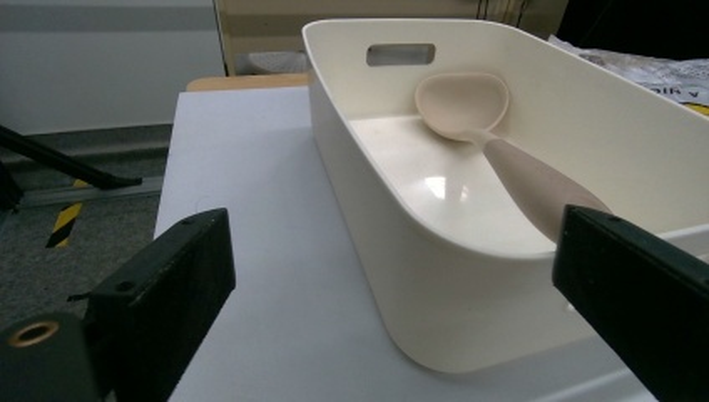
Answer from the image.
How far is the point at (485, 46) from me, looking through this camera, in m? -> 0.347 m
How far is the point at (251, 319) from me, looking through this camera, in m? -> 0.193 m
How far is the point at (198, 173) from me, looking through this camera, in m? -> 0.286 m
